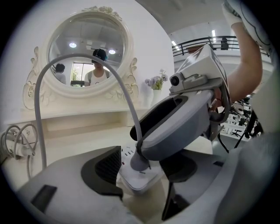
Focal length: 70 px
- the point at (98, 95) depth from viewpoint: 296 millimetres
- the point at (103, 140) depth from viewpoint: 189 millimetres
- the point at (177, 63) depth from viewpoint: 2558 millimetres
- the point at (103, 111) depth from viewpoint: 219 millimetres
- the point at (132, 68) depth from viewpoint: 392 millimetres
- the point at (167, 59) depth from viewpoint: 697 millimetres
